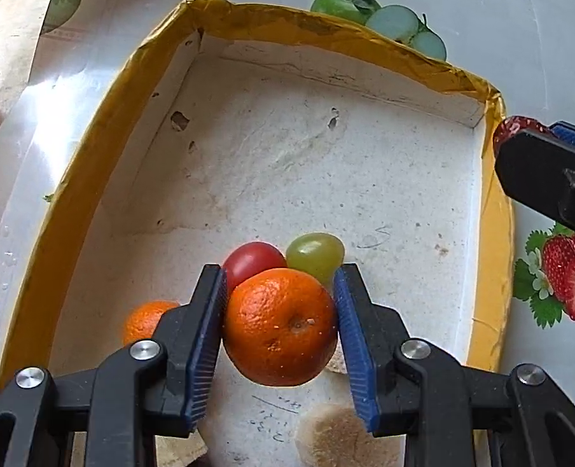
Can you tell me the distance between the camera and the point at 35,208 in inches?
7.54

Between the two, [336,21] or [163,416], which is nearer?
[163,416]

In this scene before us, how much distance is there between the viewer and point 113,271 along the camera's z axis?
0.597 ft

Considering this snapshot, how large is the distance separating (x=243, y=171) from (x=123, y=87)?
7.5 centimetres

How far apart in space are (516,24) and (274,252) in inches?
9.56

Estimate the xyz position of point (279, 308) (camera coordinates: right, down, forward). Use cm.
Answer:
(-0.2, 2.0, 10.5)

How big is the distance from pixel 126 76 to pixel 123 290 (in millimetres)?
103

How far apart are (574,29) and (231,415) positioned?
1.214 feet

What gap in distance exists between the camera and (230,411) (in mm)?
168

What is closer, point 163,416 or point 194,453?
point 163,416

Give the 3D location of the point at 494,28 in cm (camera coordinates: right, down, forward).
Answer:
(15.0, -13.9, 22.2)

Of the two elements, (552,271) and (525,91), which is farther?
(525,91)

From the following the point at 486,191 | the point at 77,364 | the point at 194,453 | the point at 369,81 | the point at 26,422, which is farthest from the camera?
the point at 369,81

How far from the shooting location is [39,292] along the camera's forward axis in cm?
13.9

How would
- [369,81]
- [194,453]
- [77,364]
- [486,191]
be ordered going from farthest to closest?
[369,81] → [486,191] → [77,364] → [194,453]

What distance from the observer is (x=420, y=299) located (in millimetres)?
187

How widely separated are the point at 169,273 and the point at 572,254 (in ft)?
0.785

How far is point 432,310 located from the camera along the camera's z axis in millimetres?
186

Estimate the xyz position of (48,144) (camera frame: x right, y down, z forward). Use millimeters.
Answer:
(-147, -49, 203)

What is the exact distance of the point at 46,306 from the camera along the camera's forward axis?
0.478ft

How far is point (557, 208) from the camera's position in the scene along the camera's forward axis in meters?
0.078

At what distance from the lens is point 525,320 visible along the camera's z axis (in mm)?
189

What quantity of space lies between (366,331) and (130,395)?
56 millimetres
